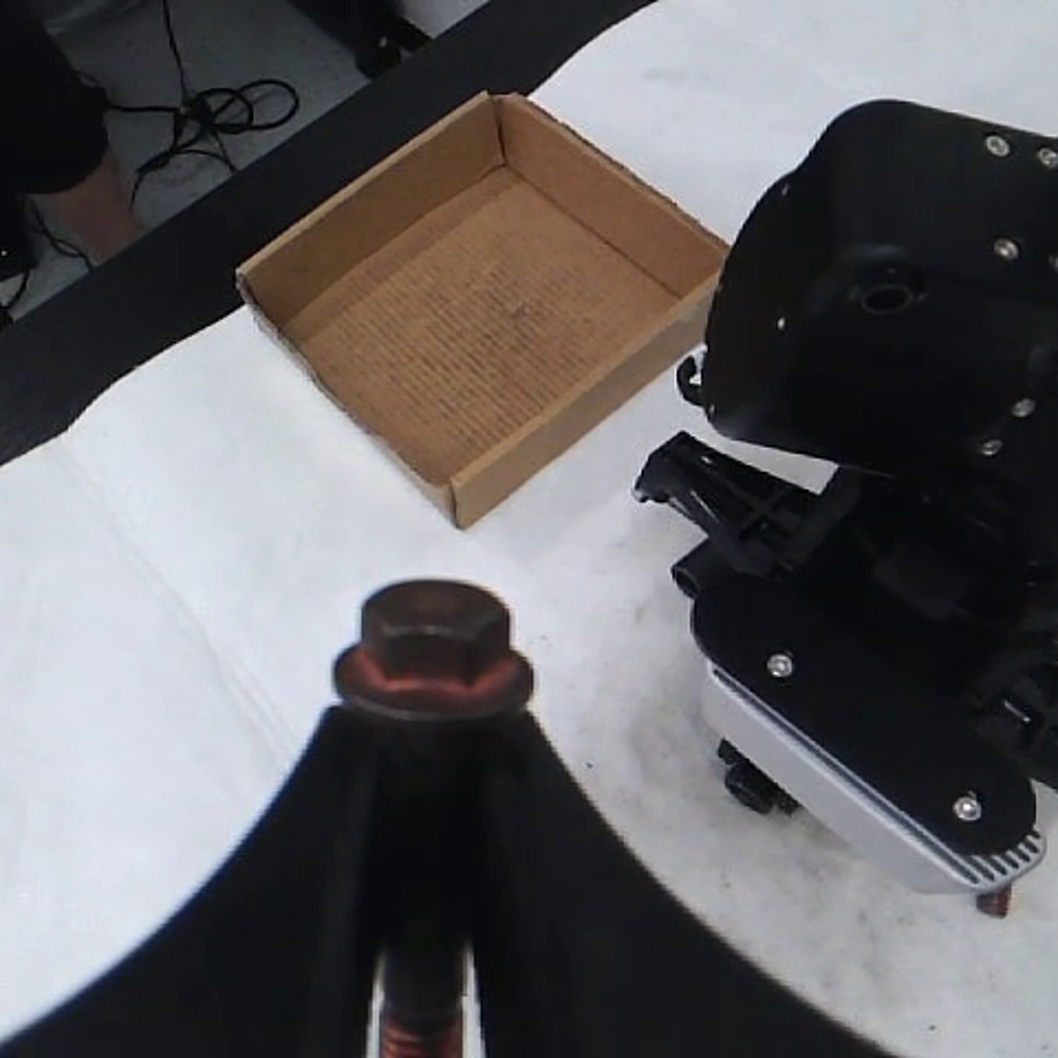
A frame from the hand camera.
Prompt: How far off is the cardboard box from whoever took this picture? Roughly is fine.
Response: That's 20 inches.

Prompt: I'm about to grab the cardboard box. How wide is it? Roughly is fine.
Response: Close to 6 inches.

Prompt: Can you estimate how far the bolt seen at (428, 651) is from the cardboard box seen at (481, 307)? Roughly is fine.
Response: Straight line: 16 inches.

